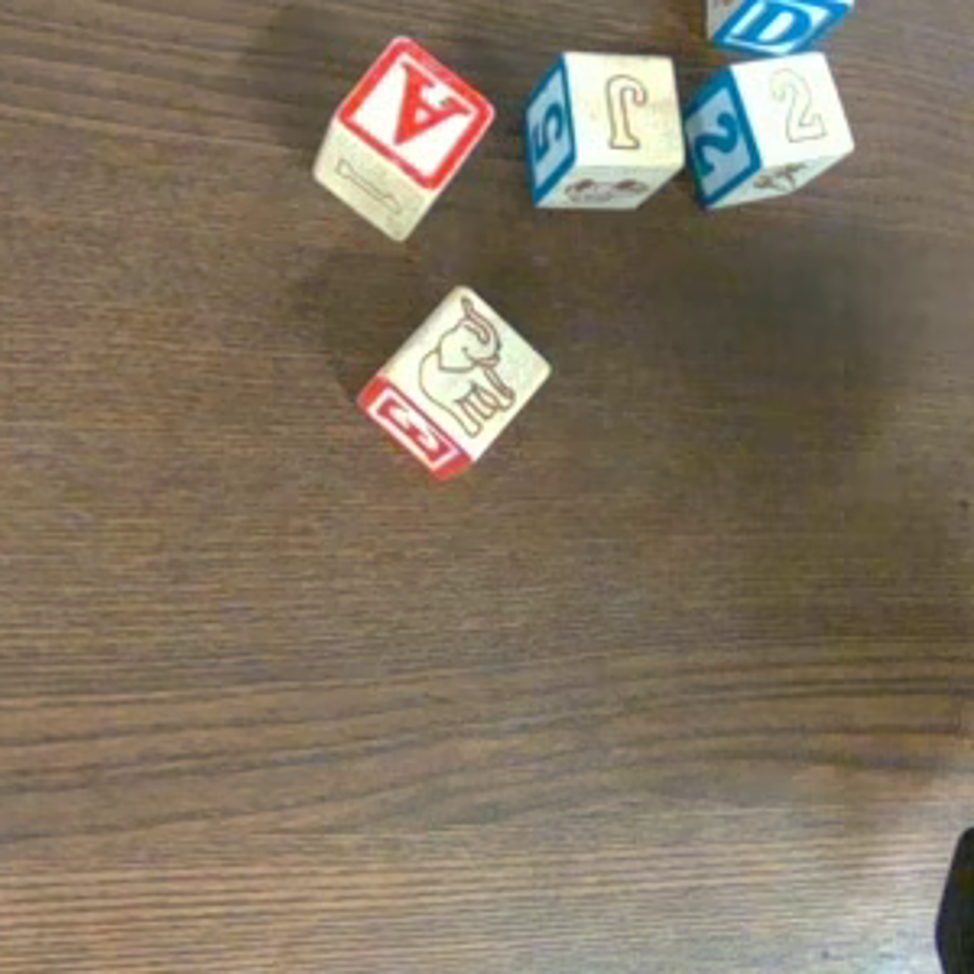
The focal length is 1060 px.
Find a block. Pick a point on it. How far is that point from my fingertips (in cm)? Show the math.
Where the fingertips would meet: at (421, 896), depth ~ 9.5 cm
Block: at (410, 124), depth ~ 25.0 cm
Forward = object depth - fingertip depth = 25.0 - 9.5 = 15.5 cm
Right of the fingertips ~ -0.4 cm
Down from the fingertips ~ -12.8 cm
Distance = sqrt(forward**2 + right**2 + down**2) = sqrt(15.5**2 + (-0.4)**2 + (-12.8)**2) = 20.1 cm
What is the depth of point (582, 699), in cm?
27.5
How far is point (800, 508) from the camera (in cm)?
30.1
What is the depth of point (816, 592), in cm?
29.8
